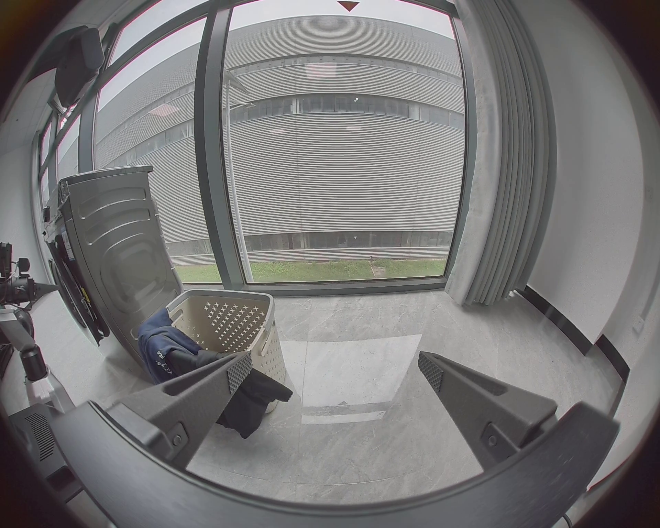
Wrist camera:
Q1. Of the two, the spot at pixel x=235, y=258 and the spot at pixel x=203, y=198, which one is farther back?
A1. the spot at pixel x=235, y=258

Q2. Farther one, the spot at pixel x=177, y=332 or the spot at pixel x=248, y=209?
A2. the spot at pixel x=248, y=209

Q3. Estimate how far from the lens the spot at pixel x=349, y=273 is.
A3. about 1.175 meters

Q4. From the spot at pixel x=349, y=273, how far is the spot at pixel x=431, y=320?
A4. about 0.575 meters

Q5. The spot at pixel x=235, y=258 from the spot at pixel x=177, y=332, distance?
A5. about 0.670 meters

Q6. does the spot at pixel x=305, y=109 sit further than 0.33 meters away from the lens
(yes/no)
A6. yes

